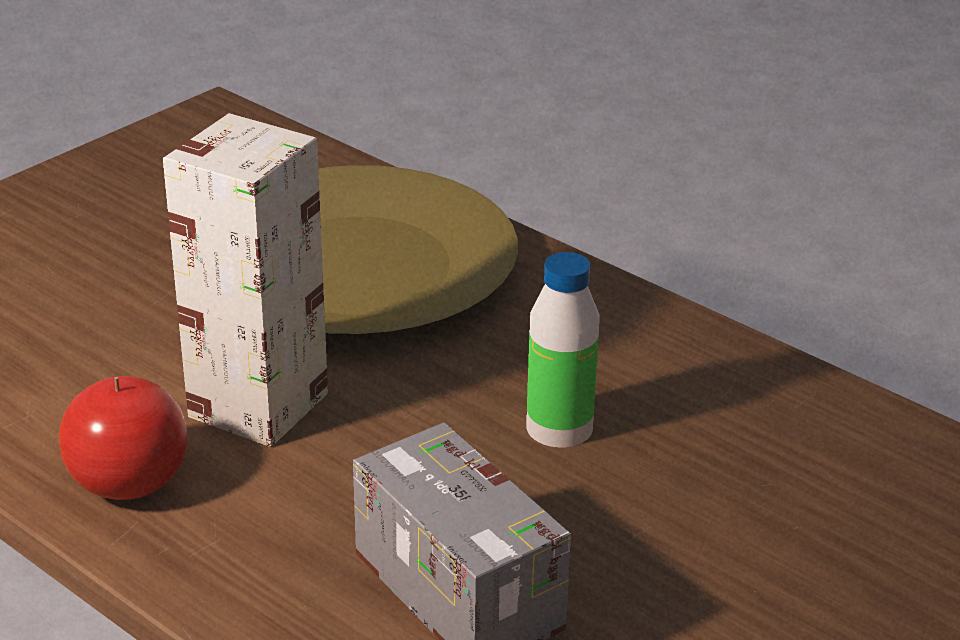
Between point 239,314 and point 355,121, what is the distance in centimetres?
230.1

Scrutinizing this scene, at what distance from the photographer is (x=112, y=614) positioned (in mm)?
1103

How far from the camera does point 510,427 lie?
4.051ft

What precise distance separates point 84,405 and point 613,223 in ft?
6.753

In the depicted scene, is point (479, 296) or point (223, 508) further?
point (479, 296)

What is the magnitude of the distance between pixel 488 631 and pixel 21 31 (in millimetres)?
3009

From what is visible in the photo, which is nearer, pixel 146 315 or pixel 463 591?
pixel 463 591

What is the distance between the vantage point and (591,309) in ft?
3.841

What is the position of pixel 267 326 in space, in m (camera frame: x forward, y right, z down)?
(1.160, -0.140, 0.004)

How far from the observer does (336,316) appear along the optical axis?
52.64 inches

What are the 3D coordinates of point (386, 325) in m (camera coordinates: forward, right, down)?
(1.307, -0.069, 0.004)

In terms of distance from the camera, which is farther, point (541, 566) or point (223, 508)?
point (223, 508)

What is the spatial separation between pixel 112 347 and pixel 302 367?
176mm

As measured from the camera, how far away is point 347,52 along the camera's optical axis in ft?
12.097

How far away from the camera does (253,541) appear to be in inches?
44.51

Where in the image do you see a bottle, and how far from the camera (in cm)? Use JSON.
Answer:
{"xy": [563, 354], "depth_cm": 117.3}

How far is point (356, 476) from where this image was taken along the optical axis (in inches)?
42.60

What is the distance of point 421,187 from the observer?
1.481 m
